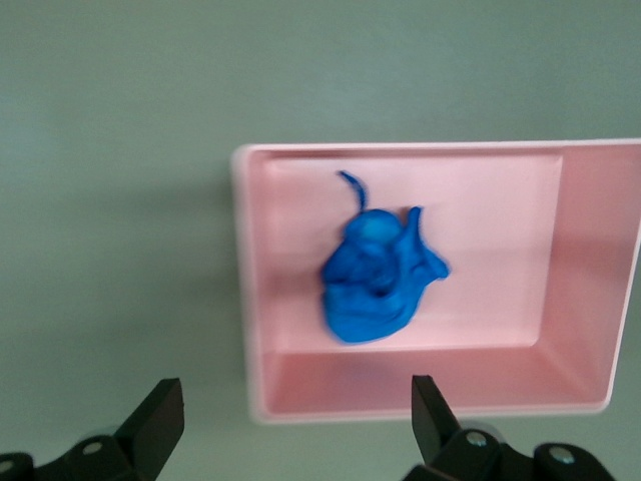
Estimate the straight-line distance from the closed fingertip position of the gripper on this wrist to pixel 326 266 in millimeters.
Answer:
247

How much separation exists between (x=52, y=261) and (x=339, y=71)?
351 mm

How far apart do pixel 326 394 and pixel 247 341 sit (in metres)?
0.109

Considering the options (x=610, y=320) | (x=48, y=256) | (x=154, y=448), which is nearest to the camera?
(x=154, y=448)

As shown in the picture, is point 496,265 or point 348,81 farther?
point 496,265

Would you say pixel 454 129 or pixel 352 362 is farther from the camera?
pixel 352 362

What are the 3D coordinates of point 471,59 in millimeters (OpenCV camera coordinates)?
(138, -170, 359)

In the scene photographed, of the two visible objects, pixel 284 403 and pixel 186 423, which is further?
pixel 186 423

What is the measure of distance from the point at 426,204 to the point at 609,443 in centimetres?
38.7

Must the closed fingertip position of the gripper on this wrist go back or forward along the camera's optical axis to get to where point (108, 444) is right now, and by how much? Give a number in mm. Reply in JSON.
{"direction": "back", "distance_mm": 59}

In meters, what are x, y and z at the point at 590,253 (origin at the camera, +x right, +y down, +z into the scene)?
(0.247, 0.010, 0.355)

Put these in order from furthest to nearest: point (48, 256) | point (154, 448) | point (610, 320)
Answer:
1. point (48, 256)
2. point (610, 320)
3. point (154, 448)

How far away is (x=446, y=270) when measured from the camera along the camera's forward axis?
1.317ft

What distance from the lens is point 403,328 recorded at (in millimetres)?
431

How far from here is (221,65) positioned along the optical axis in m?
0.358

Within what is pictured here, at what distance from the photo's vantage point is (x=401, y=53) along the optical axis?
0.357 metres

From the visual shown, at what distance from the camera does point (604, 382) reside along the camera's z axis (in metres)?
0.351

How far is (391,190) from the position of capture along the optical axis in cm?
39.2

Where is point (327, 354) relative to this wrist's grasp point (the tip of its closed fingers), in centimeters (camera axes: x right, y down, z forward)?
(1.5, 6.6, 27.2)

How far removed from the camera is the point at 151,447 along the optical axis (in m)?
0.122

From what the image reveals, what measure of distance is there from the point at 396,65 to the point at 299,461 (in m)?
0.459

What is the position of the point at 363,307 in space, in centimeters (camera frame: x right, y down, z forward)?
(4.1, 6.7, 40.1)

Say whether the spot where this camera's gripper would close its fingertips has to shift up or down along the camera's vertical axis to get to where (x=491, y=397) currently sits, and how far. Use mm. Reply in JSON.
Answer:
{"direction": "down", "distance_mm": 86}

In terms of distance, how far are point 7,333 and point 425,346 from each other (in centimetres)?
46.3

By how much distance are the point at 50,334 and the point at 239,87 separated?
338mm

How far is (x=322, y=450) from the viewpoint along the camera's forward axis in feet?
1.541

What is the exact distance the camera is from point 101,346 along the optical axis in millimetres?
429
